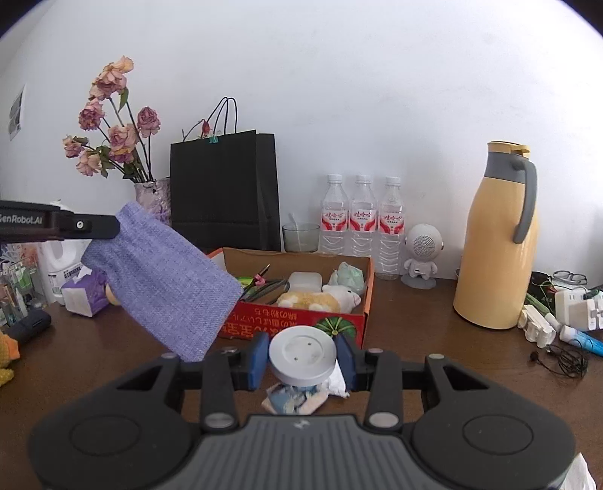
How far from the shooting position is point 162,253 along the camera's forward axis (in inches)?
8.26

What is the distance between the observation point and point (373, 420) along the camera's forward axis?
56 millimetres

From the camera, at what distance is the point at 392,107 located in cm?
52.7

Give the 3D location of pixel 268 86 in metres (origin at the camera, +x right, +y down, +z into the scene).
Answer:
(-0.085, -0.457, 0.577)

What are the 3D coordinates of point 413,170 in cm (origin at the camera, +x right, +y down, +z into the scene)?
(25.0, -22.7, 56.7)

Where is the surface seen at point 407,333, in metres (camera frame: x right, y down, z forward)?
(0.167, 0.099, 0.420)

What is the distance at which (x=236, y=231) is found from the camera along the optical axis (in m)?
0.611

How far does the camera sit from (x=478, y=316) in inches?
16.38

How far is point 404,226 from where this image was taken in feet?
1.881

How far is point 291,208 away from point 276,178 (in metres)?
0.085

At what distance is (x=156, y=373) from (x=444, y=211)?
64.9cm

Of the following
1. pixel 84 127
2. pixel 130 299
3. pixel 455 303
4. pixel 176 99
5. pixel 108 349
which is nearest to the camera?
pixel 130 299

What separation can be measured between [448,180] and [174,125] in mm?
750

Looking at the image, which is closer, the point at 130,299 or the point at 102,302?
the point at 130,299

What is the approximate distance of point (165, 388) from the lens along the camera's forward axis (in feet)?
0.219

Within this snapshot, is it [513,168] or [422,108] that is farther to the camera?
[422,108]

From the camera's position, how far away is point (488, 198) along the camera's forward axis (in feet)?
1.233

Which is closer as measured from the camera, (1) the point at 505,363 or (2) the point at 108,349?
(1) the point at 505,363

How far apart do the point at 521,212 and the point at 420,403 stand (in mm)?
301

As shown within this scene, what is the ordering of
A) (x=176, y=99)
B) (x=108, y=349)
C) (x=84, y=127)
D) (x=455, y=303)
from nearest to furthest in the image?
(x=108, y=349) < (x=455, y=303) < (x=84, y=127) < (x=176, y=99)

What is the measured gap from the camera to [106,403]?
52 millimetres

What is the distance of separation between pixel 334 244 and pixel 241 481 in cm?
59.7

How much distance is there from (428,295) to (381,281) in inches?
4.53
